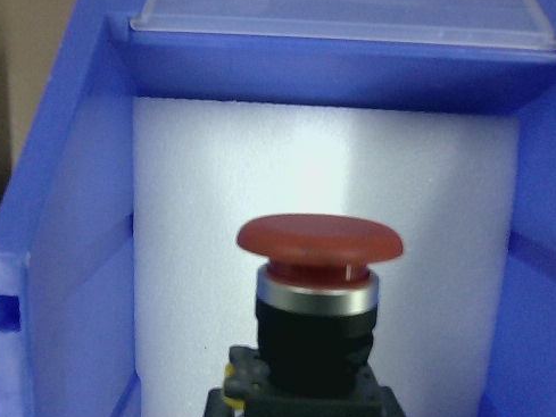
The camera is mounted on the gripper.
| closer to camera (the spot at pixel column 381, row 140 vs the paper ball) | Not in this picture. |
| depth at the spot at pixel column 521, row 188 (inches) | 9 |
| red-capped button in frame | Yes. |
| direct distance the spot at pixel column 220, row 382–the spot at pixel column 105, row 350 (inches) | 3 |
